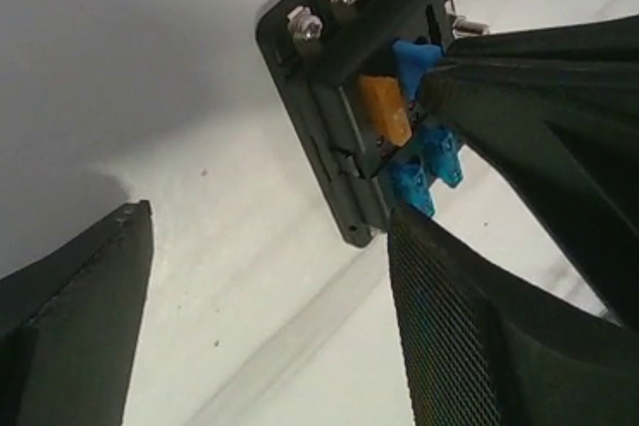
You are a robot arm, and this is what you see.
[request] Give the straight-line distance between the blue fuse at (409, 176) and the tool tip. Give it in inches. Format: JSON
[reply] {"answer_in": 2.1}
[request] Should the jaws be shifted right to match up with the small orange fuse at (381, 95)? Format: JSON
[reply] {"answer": true}
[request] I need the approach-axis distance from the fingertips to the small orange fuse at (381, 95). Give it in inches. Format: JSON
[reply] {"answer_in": 1.1}
